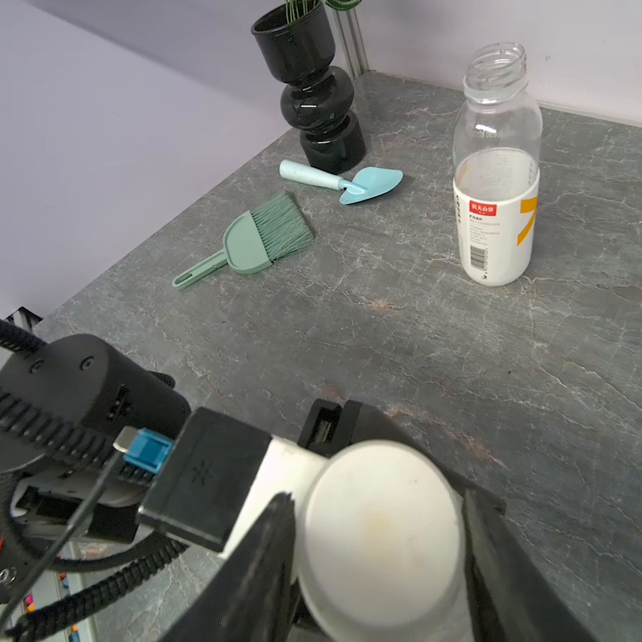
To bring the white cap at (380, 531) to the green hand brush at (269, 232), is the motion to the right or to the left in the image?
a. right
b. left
b
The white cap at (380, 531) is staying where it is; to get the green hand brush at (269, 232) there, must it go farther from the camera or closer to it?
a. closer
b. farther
a
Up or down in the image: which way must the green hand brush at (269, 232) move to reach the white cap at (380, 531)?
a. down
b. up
a
